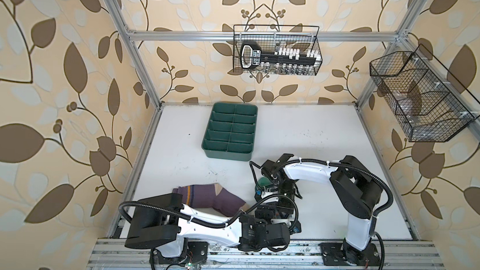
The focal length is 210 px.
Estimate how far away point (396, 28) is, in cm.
91.6
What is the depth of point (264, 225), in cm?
58.9
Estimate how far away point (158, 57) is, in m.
1.035
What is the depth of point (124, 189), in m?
0.955
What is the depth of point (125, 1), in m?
0.844
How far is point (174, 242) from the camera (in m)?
0.410
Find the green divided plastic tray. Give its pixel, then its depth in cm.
(228, 136), 101.2 cm
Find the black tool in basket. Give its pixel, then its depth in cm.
(252, 56), 84.7 cm
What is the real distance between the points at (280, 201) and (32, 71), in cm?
82.3
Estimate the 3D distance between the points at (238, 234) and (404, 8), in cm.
104.9
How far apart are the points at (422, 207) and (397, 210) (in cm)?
8.6
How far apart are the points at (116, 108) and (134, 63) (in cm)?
25.8
